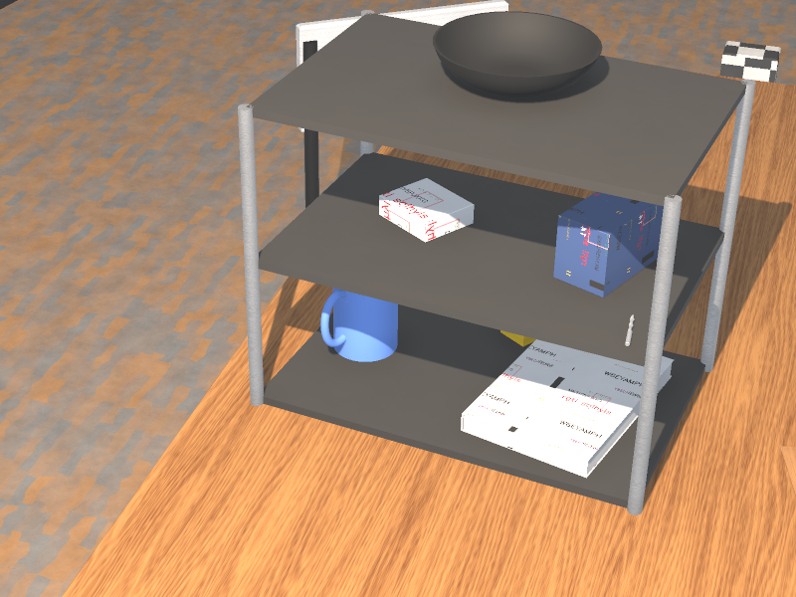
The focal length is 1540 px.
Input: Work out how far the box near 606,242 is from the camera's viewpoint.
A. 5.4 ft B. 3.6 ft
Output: A
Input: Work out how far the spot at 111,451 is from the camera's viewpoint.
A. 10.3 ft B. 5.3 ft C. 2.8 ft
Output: A
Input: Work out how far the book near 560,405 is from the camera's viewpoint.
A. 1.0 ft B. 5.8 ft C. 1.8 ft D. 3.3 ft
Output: B
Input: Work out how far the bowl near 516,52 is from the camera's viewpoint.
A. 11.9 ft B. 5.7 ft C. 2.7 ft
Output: B
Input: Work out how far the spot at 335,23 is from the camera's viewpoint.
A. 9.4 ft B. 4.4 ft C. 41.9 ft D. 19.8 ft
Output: A
